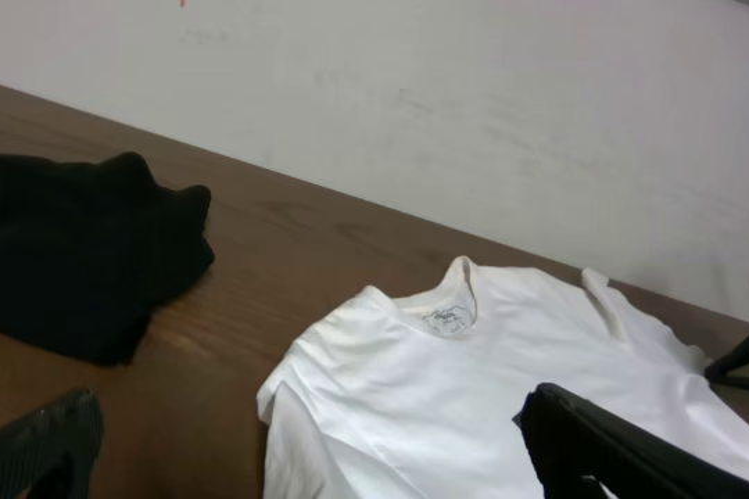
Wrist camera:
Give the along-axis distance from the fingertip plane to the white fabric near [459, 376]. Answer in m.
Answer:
0.213 meters.
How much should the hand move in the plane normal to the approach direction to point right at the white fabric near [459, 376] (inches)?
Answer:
Right 4.7 inches and down 7.1 inches.
